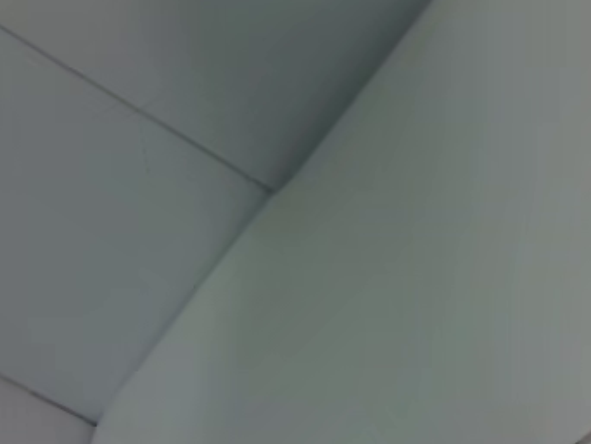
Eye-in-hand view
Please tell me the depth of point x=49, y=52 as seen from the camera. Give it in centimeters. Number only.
98.8
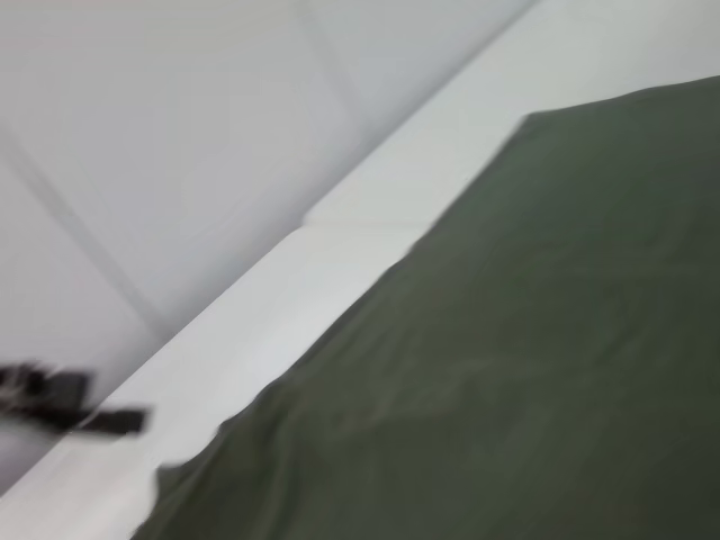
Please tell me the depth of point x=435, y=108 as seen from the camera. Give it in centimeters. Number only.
95.9
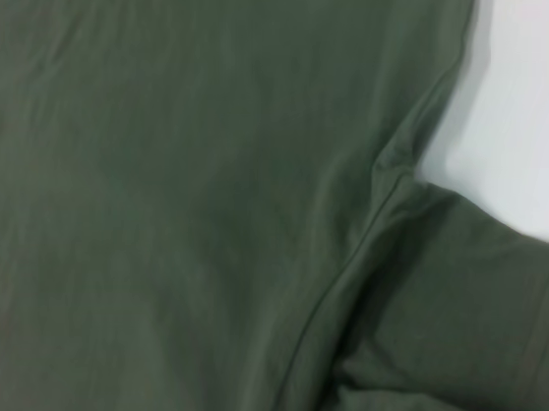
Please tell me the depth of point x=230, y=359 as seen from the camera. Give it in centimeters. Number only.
26.1
